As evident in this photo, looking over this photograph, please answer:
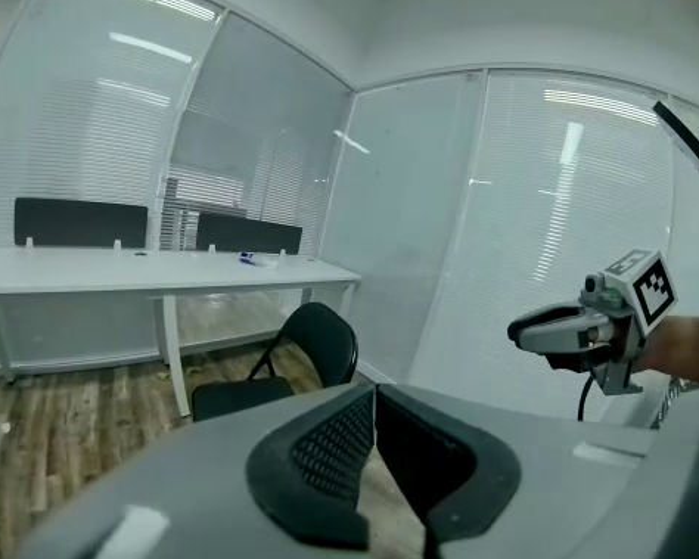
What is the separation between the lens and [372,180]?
1607 mm

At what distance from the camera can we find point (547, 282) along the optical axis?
88.4 cm

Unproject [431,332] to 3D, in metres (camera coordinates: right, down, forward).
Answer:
(0.514, 0.340, 1.323)

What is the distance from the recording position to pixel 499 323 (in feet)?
3.458

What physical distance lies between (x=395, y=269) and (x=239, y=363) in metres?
1.308

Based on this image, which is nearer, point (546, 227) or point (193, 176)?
point (546, 227)

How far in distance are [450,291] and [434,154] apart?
0.903 metres

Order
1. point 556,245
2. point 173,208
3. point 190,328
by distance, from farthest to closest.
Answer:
point 190,328 → point 173,208 → point 556,245

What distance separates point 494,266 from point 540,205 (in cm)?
41.6

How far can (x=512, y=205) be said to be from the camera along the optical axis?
3.247ft

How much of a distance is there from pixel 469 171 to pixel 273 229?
54.90 inches

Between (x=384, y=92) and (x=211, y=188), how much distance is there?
153.8 centimetres

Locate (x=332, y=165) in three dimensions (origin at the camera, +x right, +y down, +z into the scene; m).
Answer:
(-0.163, -1.011, 1.848)

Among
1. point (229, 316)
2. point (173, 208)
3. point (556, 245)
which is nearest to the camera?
point (556, 245)

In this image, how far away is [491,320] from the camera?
108.1 cm

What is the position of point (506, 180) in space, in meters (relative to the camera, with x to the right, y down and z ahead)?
(0.868, -0.558, 1.000)

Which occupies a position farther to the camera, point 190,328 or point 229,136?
point 190,328

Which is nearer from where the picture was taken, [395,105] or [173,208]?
[173,208]

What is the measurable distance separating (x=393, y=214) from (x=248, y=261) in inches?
39.11

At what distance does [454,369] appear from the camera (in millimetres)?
1219

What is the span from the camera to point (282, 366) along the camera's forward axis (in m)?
1.573

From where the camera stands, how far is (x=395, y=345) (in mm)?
1496

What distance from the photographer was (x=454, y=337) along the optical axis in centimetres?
122.1
